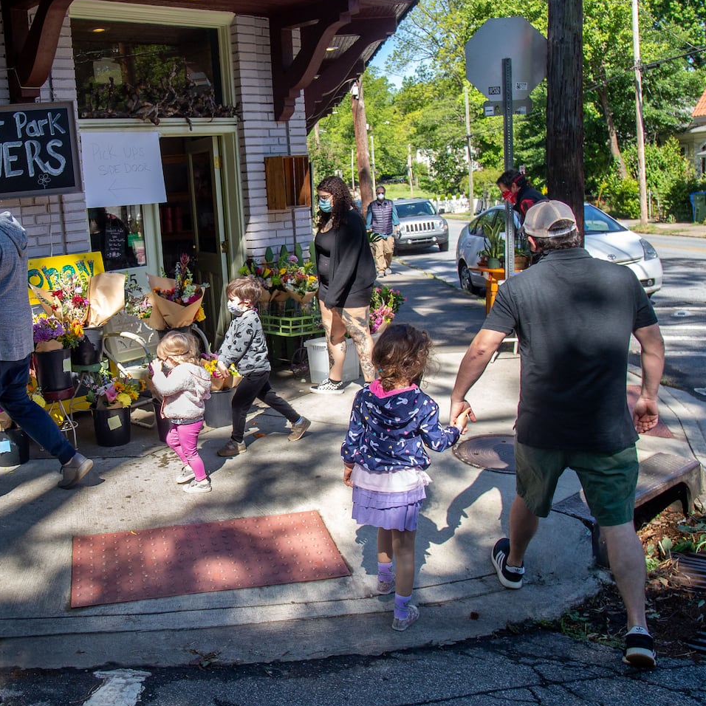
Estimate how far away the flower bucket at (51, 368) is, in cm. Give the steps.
Edge pixels: (53, 350), (57, 391)
Physical size: about 28.9 cm
Size in the image = sqrt((57 - 53)^2 + (391 - 350)^2) = 41 px
Focal length: about 870 px
Depth = focal length * physical size / size in the image = 870 * 28.9 / 41 = 613.2 cm
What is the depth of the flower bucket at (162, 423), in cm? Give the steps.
Edge pixels: (156, 398), (165, 443)
Physical size: about 33.0 cm
Size in the image = sqrt((165 - 156)^2 + (443 - 398)^2) = 46 px
Depth = focal length * physical size / size in the image = 870 * 33.0 / 46 = 624.1 cm
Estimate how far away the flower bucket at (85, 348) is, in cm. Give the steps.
Edge pixels: (86, 327), (86, 365)
Physical size: about 27.7 cm
Size in the image = 365 - 327 = 38 px
Depth = focal length * physical size / size in the image = 870 * 27.7 / 38 = 634.2 cm
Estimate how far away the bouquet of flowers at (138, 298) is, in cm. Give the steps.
Edge pixels: (134, 278), (133, 316)
Physical size: about 30.2 cm
Size in the image = sqrt((134 - 133)^2 + (316 - 278)^2) = 38 px
Depth = focal length * physical size / size in the image = 870 * 30.2 / 38 = 691.4 cm
